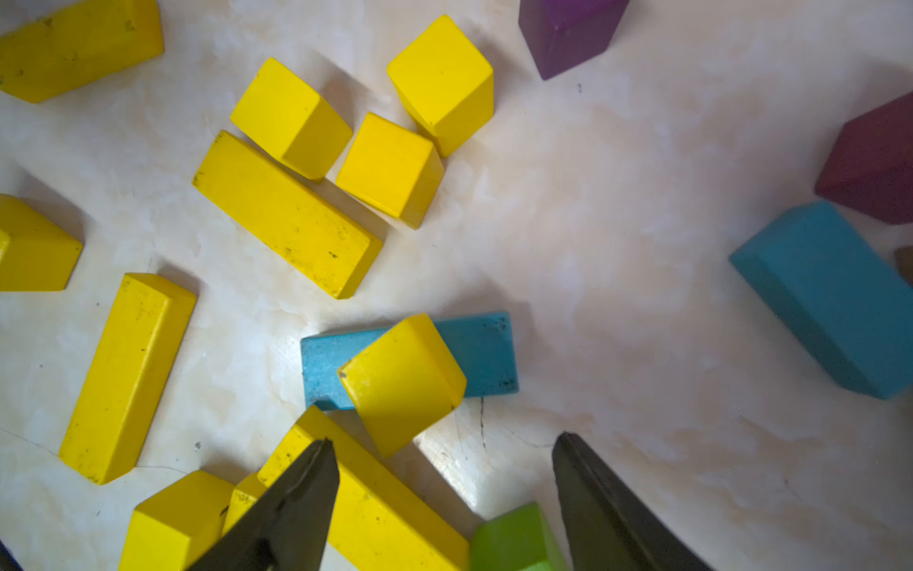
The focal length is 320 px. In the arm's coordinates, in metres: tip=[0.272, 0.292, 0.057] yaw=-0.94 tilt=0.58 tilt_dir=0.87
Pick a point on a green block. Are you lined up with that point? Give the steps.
Green block: pixel (513, 539)
Where the gripper would land: (462, 408)
Gap right in the image: about 0.021 m
Gap up in the image: about -0.040 m
Image right, in the arm's axes = (cos(yaw), sin(yaw)) = (cos(-0.94), sin(-0.94)) = (0.590, -0.808)
Image up, in the arm's axes = (-sin(yaw), cos(yaw)) = (0.808, 0.590)
Move = gap right * image right + gap up * image up = 0.021 * (0.590, -0.808) + (-0.040) * (0.808, 0.590) = (-0.020, -0.041) m
Target = tip + move = (0.272, 0.292) + (-0.020, -0.041) = (0.252, 0.251) m
Distance to move = sqrt((-0.020)^2 + (-0.041)^2) = 0.046 m
Lined up (within 0.02 m)? 0.046 >= 0.02, so no
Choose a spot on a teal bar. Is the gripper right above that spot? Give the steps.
Teal bar: pixel (485, 347)
Where the gripper would land: (462, 408)
Gap right in the image: about 0.010 m
Gap up in the image: about 0.027 m
Image right, in the arm's axes = (cos(yaw), sin(yaw)) = (cos(-0.94), sin(-0.94)) = (0.590, -0.808)
Image up, in the arm's axes = (-sin(yaw), cos(yaw)) = (0.808, 0.590)
Move = gap right * image right + gap up * image up = 0.010 * (0.590, -0.808) + 0.027 * (0.808, 0.590) = (0.028, 0.008) m
Target = tip + move = (0.272, 0.292) + (0.028, 0.008) = (0.300, 0.300) m
Distance to move = sqrt(0.028^2 + 0.008^2) = 0.029 m
Lined up (within 0.02 m)? 0.029 >= 0.02, so no
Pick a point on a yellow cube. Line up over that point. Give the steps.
Yellow cube: pixel (402, 374)
Where the gripper would land: (462, 408)
Gap right in the image: about -0.015 m
Gap up in the image: about 0.021 m
Image right, in the arm's axes = (cos(yaw), sin(yaw)) = (cos(-0.94), sin(-0.94)) = (0.590, -0.808)
Image up, in the arm's axes = (-sin(yaw), cos(yaw)) = (0.808, 0.590)
Move = gap right * image right + gap up * image up = -0.015 * (0.590, -0.808) + 0.021 * (0.808, 0.590) = (0.008, 0.025) m
Target = tip + move = (0.272, 0.292) + (0.008, 0.025) = (0.280, 0.317) m
Distance to move = sqrt(0.008^2 + 0.025^2) = 0.026 m
Lined up before moving (within 0.02 m)? 0.026 >= 0.02, so no
